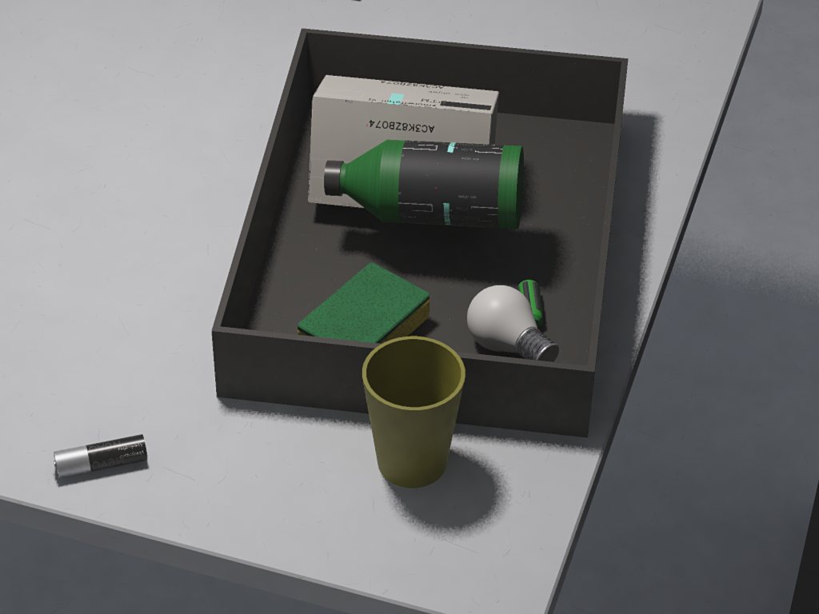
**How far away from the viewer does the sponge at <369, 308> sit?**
about 1.71 metres

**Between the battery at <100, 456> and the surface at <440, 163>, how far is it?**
about 0.37 metres

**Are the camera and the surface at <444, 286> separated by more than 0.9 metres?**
yep

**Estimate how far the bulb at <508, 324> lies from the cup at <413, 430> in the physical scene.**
about 0.17 metres

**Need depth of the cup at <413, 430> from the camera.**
about 1.56 metres

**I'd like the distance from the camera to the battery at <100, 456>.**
about 1.62 metres

